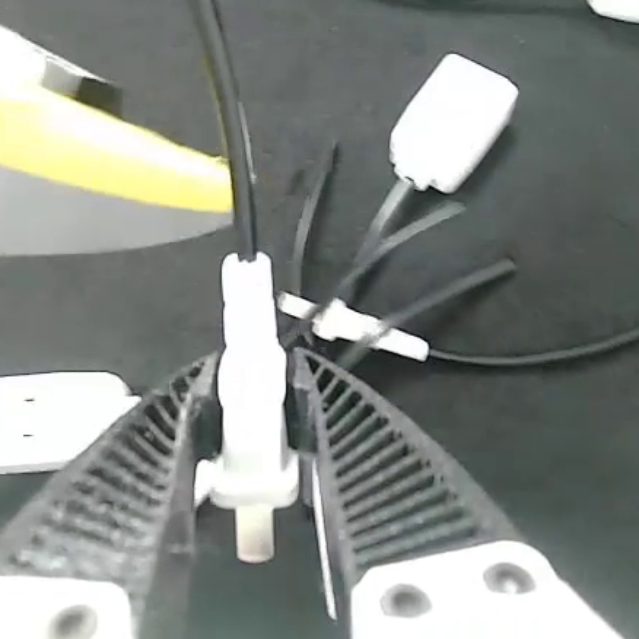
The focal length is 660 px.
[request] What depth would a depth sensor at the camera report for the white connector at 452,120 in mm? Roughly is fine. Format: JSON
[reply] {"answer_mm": 257}
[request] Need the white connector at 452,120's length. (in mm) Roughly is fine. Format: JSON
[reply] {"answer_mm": 54}
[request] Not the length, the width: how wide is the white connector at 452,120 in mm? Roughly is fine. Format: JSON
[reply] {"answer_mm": 36}
